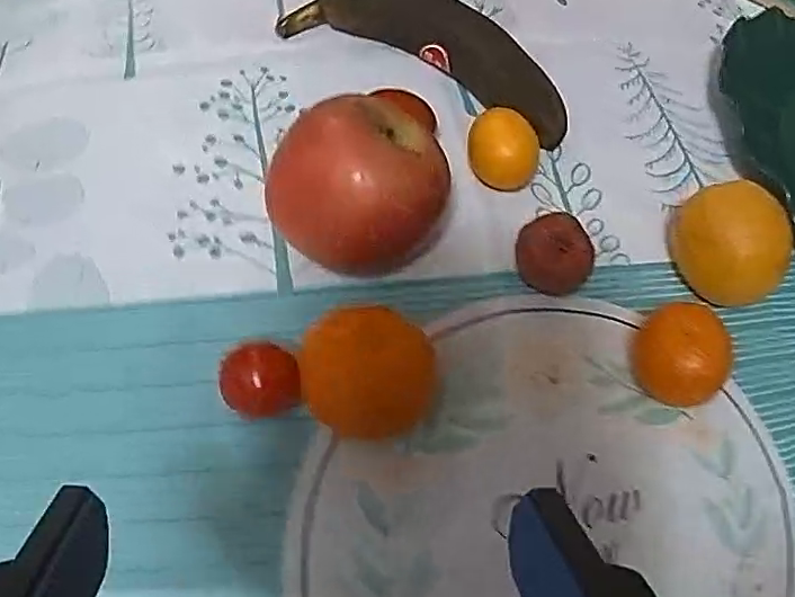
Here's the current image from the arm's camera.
how far is it the red tomato at (257,379) to the apple at (357,176) Answer: A straight line from the red tomato at (257,379) to the apple at (357,176) would be 7.4 cm long.
check: width of the apple at (357,176) < 10 cm? Answer: yes
How far should the jaws open to grab the red tomato at (257,379)? Answer: The real-world width of the red tomato at (257,379) is close to 2.7 cm.
